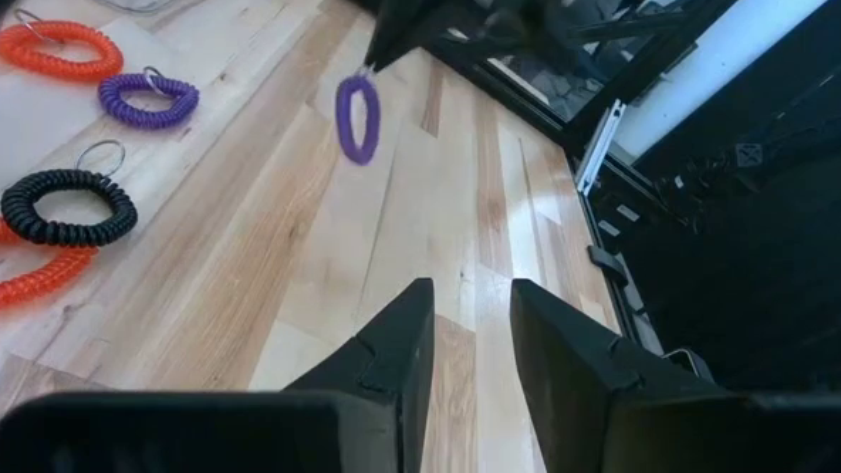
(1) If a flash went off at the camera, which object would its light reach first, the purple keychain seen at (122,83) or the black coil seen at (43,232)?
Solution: the black coil
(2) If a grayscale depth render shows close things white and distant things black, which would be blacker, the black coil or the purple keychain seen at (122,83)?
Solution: the purple keychain
